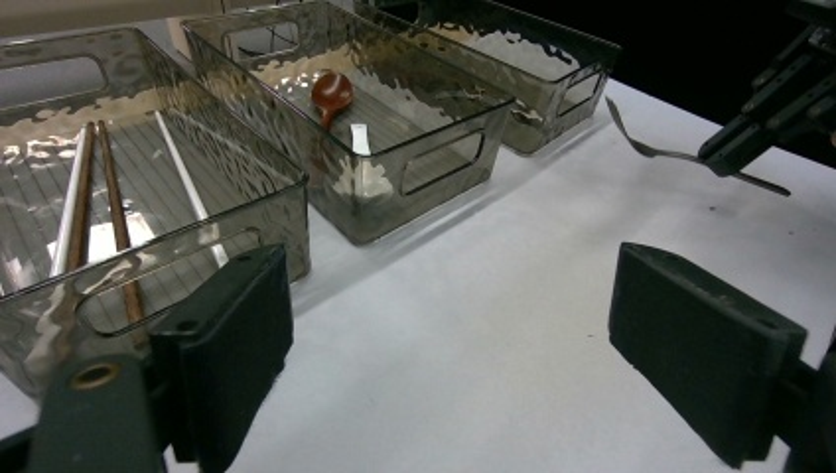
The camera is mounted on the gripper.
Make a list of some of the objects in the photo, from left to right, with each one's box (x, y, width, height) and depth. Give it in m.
- clear gray plastic bin: [0, 28, 310, 370]; 0.328 m
- white chopstick: [49, 124, 44, 152]; 0.274 m
- brown chopstick: [65, 122, 30, 148]; 0.271 m
- brown chopstick: [99, 120, 45, 203]; 0.242 m
- white chopstick: [154, 110, 75, 158]; 0.314 m
- clear gray plastic bin: [183, 2, 330, 242]; 0.421 m
- brown spoon: [312, 71, 41, 59]; 0.414 m
- clear gray plastic bin: [347, 0, 274, 156]; 0.504 m

